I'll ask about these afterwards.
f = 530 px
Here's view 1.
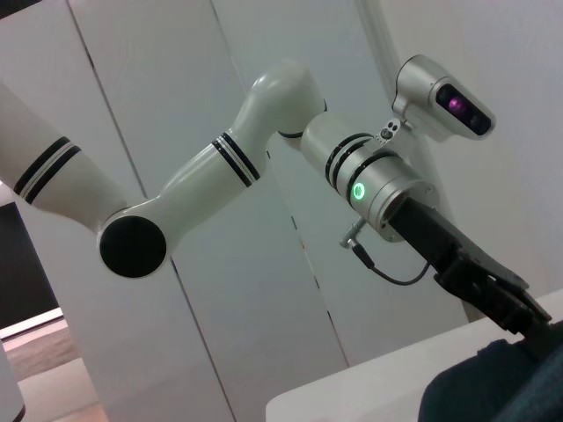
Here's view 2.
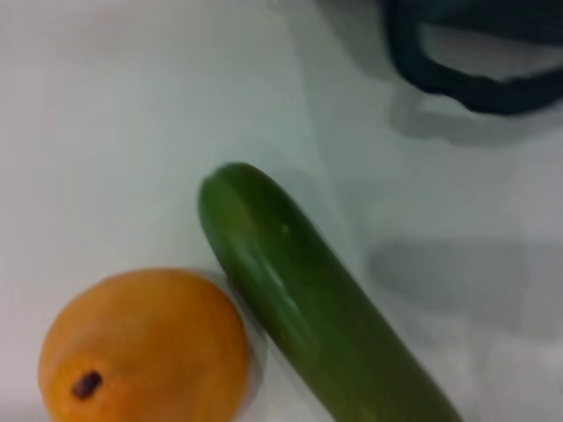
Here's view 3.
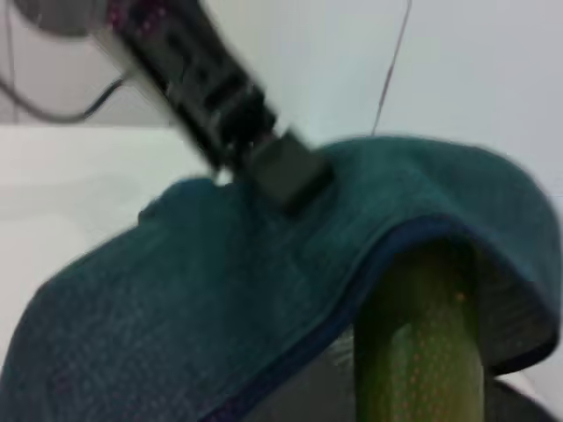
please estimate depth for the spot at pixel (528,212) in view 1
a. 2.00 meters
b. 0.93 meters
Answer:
b. 0.93 meters
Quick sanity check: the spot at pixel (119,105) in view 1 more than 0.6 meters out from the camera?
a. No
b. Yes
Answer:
b. Yes
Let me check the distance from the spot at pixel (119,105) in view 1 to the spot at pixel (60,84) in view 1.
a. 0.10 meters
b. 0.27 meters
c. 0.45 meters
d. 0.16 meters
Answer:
d. 0.16 meters
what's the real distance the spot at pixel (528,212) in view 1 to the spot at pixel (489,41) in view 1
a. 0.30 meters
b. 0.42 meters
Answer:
a. 0.30 meters
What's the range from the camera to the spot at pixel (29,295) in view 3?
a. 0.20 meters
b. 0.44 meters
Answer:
b. 0.44 meters
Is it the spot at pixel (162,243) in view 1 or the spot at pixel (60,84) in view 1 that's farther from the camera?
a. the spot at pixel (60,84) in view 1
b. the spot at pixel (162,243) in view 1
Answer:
a. the spot at pixel (60,84) in view 1
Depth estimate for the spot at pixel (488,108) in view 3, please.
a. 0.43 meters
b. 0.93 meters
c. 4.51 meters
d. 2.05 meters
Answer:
a. 0.43 meters
